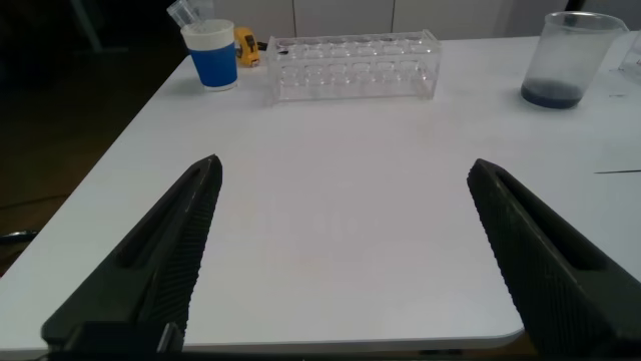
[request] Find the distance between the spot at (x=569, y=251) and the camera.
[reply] The spot at (x=569, y=251) sits about 80 mm away.
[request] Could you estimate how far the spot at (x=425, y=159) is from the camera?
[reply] It's roughly 357 mm from the lens.
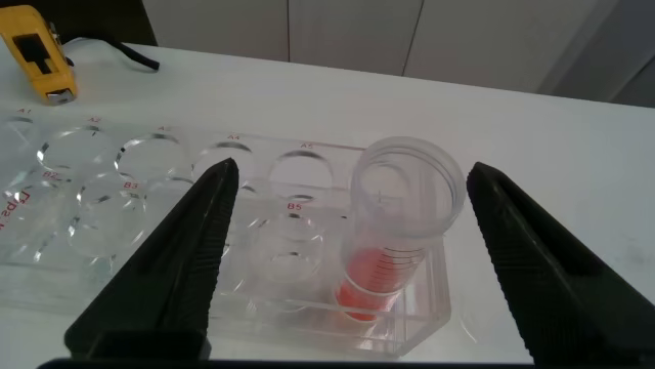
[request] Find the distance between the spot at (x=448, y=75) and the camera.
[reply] The spot at (x=448, y=75) sits about 972 mm away.
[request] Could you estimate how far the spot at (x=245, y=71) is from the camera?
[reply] It's roughly 307 mm from the lens.
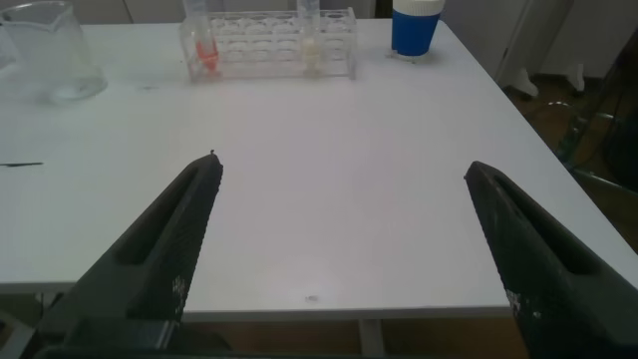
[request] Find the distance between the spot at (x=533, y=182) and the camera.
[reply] The spot at (x=533, y=182) sits about 323 mm away.
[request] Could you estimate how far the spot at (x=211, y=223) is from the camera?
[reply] It's roughly 295 mm from the lens.
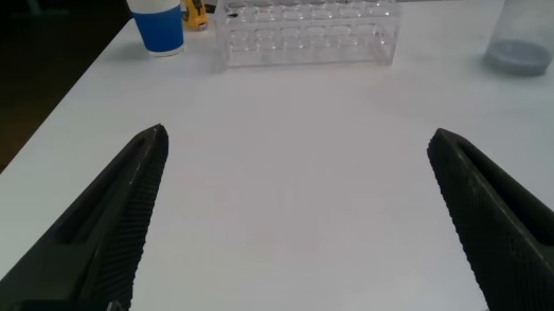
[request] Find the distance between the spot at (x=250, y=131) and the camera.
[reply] The spot at (x=250, y=131) sits about 361 mm away.
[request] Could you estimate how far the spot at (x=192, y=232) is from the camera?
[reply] It's roughly 266 mm from the lens.
